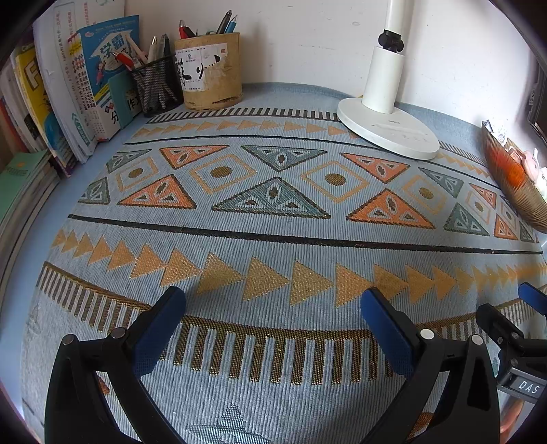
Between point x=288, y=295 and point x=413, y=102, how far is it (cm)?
roughly 41.0 cm

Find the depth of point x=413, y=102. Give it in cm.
Estimated at 27.4 cm.

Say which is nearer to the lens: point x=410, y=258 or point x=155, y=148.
I'd say point x=410, y=258.

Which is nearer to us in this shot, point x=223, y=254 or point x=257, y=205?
Going with point x=223, y=254.

